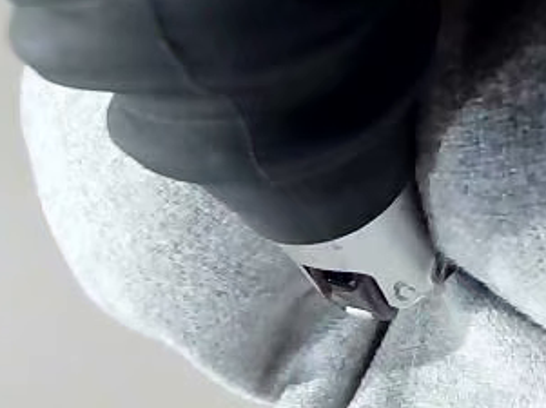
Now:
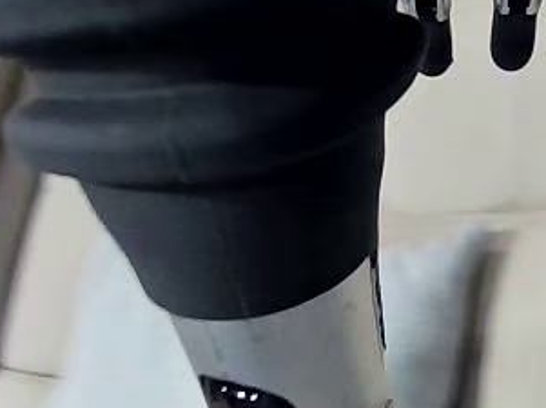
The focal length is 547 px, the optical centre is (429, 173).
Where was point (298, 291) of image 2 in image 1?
on the gripper
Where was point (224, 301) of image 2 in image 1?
on the gripper
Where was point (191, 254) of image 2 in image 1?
on the gripper
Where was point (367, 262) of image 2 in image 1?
on the gripper
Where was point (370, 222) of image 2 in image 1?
on the gripper
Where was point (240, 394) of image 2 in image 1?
on the gripper
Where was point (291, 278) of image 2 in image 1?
on the gripper
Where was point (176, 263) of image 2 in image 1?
on the gripper
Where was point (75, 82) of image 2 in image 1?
on the gripper
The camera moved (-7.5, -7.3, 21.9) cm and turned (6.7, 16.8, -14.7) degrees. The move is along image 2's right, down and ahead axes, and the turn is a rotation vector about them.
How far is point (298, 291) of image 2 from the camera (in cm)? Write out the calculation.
In image 1: it moves with the camera, so can't triangulate
Depth by eye ≈ 6.8 cm
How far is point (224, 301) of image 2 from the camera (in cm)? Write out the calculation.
In image 1: it moves with the camera, so can't triangulate
Depth by eye ≈ 6.5 cm
